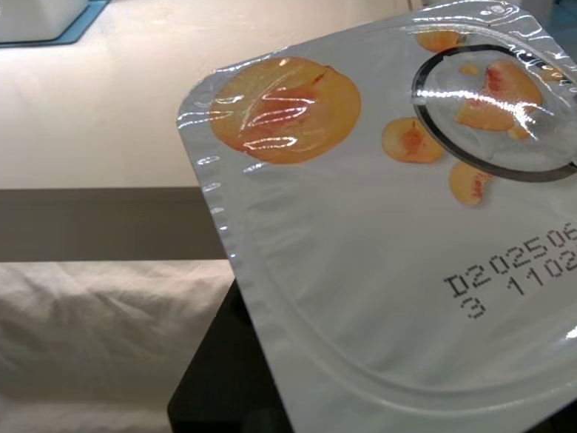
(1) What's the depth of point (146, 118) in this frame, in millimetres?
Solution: 507 mm.
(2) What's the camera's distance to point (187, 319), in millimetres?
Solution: 744 mm.
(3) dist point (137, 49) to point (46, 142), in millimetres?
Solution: 205 mm.
